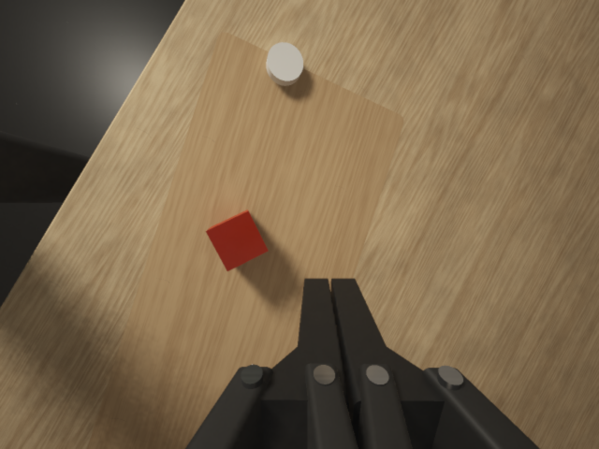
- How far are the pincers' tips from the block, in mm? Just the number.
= 171
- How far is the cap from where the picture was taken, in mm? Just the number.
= 279
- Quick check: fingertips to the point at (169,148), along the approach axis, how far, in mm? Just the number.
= 201
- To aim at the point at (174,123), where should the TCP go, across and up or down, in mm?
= left by 144 and up by 66
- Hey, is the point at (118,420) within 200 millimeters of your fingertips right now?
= No.
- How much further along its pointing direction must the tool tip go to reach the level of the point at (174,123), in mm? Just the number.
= 210
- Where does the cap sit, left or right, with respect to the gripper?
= left
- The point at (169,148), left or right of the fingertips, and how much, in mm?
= left by 150
